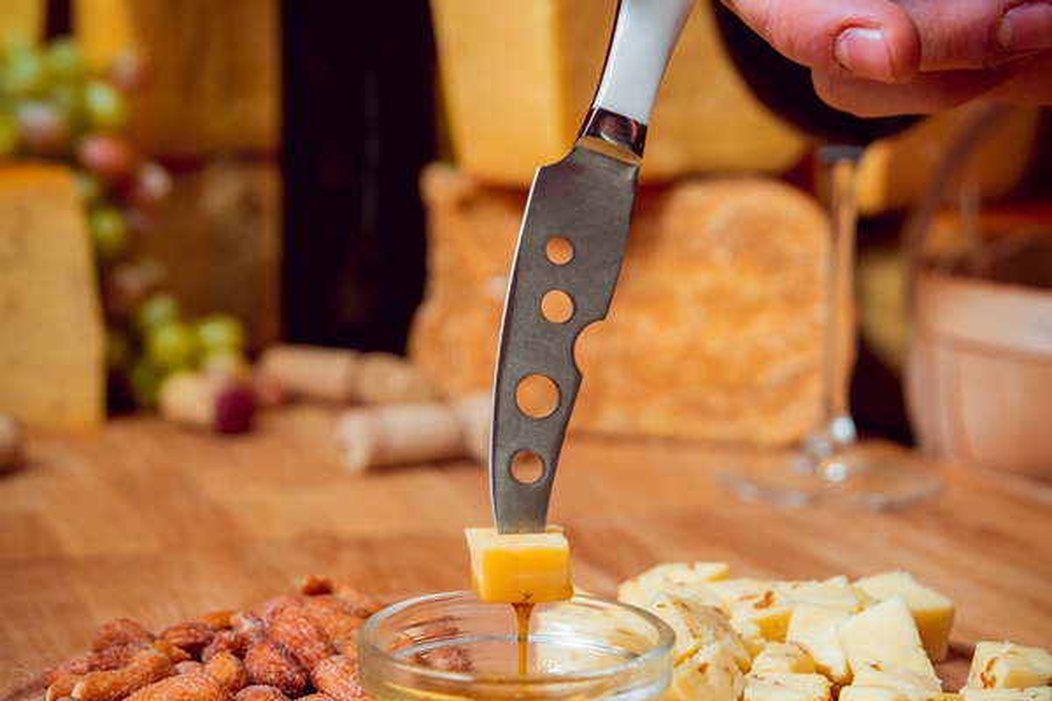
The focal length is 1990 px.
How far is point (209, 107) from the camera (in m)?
0.716
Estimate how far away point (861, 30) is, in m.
0.329
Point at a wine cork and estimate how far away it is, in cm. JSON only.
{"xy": [414, 433], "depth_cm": 59.4}
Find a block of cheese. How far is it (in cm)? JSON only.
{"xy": [665, 309], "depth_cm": 63.9}
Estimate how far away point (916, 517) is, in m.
0.547
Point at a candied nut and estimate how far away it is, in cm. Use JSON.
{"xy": [300, 637], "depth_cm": 36.3}
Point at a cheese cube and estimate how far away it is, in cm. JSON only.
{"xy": [674, 582], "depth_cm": 39.1}
